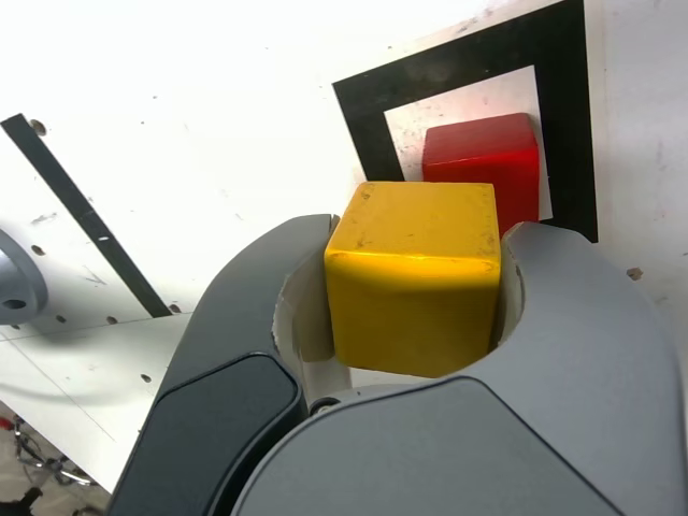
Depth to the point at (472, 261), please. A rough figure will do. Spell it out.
nine centimetres
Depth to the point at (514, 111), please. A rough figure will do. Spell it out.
seventeen centimetres
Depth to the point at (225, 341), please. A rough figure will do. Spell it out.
eight centimetres
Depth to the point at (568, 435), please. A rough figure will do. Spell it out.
five centimetres
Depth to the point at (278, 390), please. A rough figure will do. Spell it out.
seven centimetres
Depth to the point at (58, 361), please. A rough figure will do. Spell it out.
thirty-seven centimetres
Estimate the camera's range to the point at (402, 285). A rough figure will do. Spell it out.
ten centimetres
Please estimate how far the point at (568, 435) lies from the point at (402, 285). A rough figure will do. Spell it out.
five centimetres
